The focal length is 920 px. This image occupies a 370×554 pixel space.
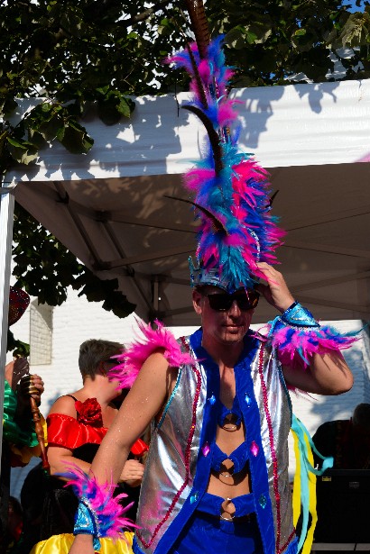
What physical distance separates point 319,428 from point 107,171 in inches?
151

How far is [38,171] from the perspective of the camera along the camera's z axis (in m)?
4.21

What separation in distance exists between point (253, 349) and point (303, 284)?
4263 millimetres

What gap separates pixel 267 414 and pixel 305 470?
17.5 inches

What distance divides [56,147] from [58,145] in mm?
12

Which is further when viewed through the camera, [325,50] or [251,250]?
[325,50]

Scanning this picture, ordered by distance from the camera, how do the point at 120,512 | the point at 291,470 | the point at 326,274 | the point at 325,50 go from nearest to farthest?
1. the point at 120,512
2. the point at 325,50
3. the point at 326,274
4. the point at 291,470

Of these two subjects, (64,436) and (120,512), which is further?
(64,436)

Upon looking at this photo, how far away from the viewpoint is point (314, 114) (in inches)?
159

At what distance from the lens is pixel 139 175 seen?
13.6 feet

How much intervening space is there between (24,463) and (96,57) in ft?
11.7

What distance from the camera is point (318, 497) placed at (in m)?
5.81

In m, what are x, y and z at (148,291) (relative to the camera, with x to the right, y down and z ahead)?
(-0.30, 0.12, 7.49)

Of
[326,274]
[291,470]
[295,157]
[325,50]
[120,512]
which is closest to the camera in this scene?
[120,512]

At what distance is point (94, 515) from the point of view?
2.74 m

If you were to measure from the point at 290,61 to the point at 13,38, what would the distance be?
8.20 ft

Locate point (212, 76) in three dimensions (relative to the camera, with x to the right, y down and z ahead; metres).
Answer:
(0.09, -0.66, 3.04)

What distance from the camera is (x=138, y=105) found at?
4.18 metres

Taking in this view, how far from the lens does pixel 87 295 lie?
22.6 feet

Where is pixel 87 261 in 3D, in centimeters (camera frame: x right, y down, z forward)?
(-68, -11, 638)

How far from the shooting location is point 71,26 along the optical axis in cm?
603

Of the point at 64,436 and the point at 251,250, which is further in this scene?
the point at 64,436

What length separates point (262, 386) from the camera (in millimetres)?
2997
